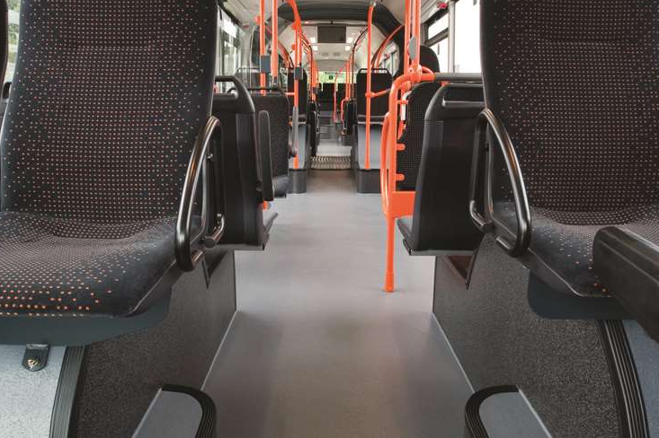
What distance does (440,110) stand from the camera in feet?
5.58

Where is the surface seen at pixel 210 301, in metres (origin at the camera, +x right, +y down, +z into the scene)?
(-0.44, 0.30, 1.81)

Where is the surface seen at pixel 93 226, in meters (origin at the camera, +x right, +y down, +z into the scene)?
(-0.61, 0.02, 1.25)

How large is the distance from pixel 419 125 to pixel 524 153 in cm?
246

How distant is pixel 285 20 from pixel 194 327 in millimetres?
10805

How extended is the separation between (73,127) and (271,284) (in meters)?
1.57

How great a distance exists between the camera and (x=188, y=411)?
48.0 inches

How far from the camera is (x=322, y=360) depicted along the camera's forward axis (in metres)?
1.87

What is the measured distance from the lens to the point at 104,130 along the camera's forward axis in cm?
129

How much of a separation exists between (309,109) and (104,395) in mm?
6531

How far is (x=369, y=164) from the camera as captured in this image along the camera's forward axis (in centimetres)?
566

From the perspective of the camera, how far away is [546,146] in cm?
134

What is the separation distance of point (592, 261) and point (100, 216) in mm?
1159

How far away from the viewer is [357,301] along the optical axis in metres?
2.47

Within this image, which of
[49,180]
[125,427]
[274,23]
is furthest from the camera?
[274,23]

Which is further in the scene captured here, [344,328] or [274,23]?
[274,23]

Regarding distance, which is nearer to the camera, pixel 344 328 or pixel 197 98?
pixel 197 98

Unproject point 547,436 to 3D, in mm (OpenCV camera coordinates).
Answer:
(515, 514, 1177)

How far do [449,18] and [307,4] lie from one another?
13.1ft

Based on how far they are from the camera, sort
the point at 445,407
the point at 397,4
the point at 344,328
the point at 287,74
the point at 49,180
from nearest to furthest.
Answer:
the point at 49,180, the point at 445,407, the point at 344,328, the point at 287,74, the point at 397,4

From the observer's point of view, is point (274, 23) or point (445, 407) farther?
point (274, 23)

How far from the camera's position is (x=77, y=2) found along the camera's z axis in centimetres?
132

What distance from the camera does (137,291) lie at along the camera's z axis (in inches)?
31.5
